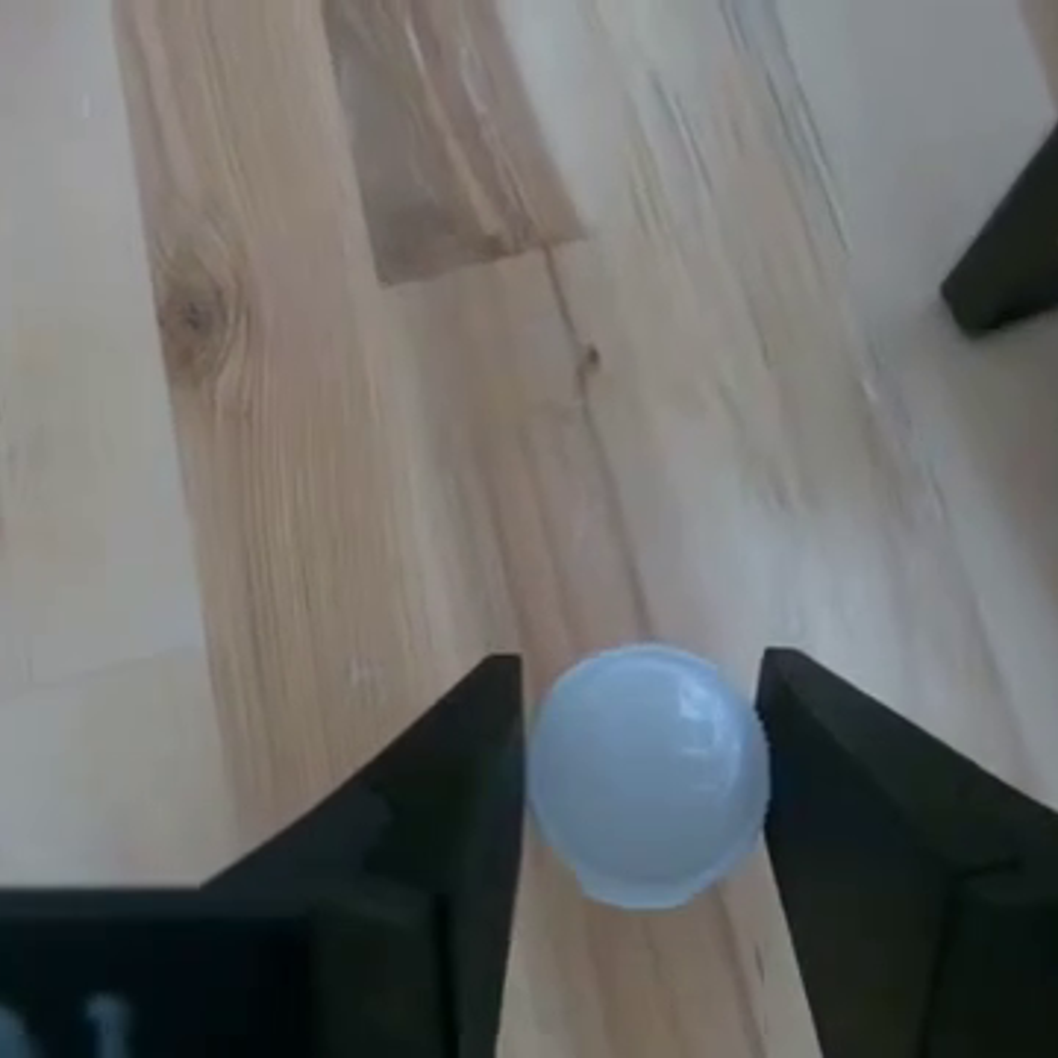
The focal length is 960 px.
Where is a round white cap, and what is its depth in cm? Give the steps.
Location: (648, 771)
Endpoints: (648, 645), (648, 909)
Span in the image = 909 - 645 = 264 px
True span ~ 2.7 cm
Depth = focal length * true span / span in the image = 960 * 2.7 / 264 = 9.8 cm
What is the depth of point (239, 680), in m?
0.168
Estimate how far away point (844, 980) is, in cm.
8.1
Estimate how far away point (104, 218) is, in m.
0.190
